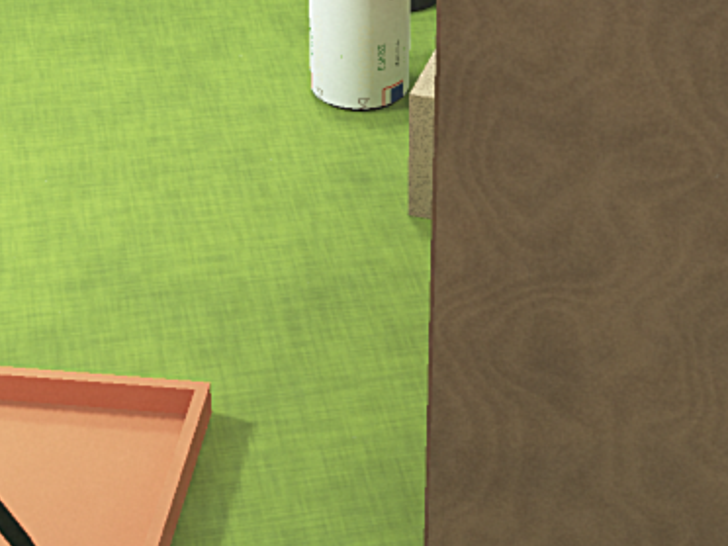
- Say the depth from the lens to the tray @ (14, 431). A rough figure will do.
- Approx. 108 cm
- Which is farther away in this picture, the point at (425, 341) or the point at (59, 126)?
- The point at (59, 126)
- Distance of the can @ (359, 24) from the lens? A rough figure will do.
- Approx. 134 cm
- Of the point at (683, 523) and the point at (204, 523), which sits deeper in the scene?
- The point at (204, 523)
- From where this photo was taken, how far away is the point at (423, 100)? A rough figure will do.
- Approx. 122 cm
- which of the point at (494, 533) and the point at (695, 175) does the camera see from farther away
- The point at (494, 533)
